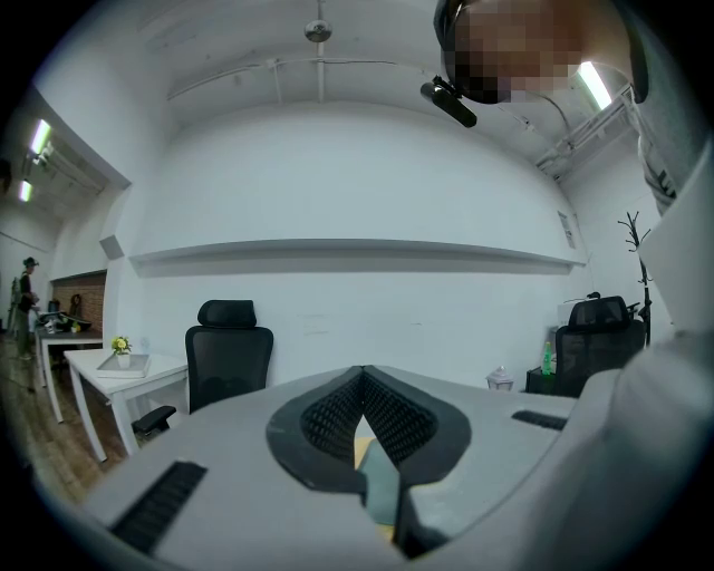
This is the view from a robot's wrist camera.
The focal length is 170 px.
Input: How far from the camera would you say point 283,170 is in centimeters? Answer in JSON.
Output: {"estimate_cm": 99.5}
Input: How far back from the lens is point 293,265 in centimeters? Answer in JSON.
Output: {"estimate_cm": 104.1}
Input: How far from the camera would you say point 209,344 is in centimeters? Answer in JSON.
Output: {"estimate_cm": 75.7}
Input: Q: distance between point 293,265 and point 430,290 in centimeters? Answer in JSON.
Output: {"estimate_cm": 92.8}
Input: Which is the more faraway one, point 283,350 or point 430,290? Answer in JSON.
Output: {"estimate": "point 430,290"}
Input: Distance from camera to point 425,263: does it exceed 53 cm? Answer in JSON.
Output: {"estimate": true}
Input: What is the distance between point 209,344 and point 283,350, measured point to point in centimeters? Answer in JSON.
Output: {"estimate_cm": 45.6}
